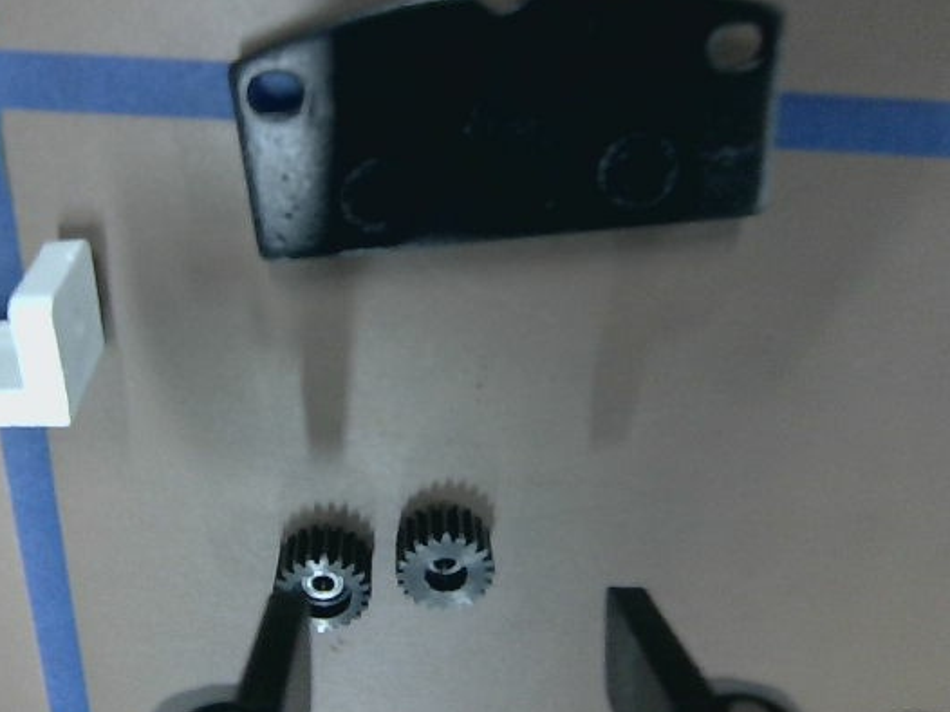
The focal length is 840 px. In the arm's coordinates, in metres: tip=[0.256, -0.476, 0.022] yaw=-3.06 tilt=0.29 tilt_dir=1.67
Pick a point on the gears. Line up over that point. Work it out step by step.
Gears: at (445, 553)
Going straight down, the gripper lands at: (448, 555)
Error right in the picture ≈ -0.001 m
Error up in the picture ≈ 0.000 m
Picture right, in the arm's axes = (cos(yaw), sin(yaw)) = (cos(-3.06), sin(-3.06)) = (-0.997, -0.082)
Picture up, in the arm's axes = (-sin(yaw), cos(yaw)) = (0.082, -0.997)
Move = error right · picture right + error up · picture up = -0.001 · (-0.997, -0.082) + 0.000 · (0.082, -0.997) = (0.001, 0.000) m
Target = tip + move = (0.256, -0.476) + (0.001, 0.000) = (0.257, -0.476) m
Distance to move = √(0.001² + 0.000²) = 0.001 m
Lined up before the move (within 0.02 m)? 0.001 < 0.02, so yes
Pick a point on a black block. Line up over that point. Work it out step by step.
Black block: at (512, 121)
Going straight down, the gripper lands at: (448, 555)
Error right in the picture ≈ 0.011 m
Error up in the picture ≈ 0.092 m
Picture right, in the arm's axes = (cos(yaw), sin(yaw)) = (cos(-3.06), sin(-3.06)) = (-0.997, -0.082)
Picture up, in the arm's axes = (-sin(yaw), cos(yaw)) = (0.082, -0.997)
Move = error right · picture right + error up · picture up = 0.011 · (-0.997, -0.082) + 0.092 · (0.082, -0.997) = (-0.003, -0.093) m
Target = tip + move = (0.256, -0.476) + (-0.003, -0.093) = (0.253, -0.569) m
Distance to move = √((-0.003)² + (-0.093)²) = 0.093 m
Lined up before the move (within 0.02 m)? 0.093 ≥ 0.02, so no
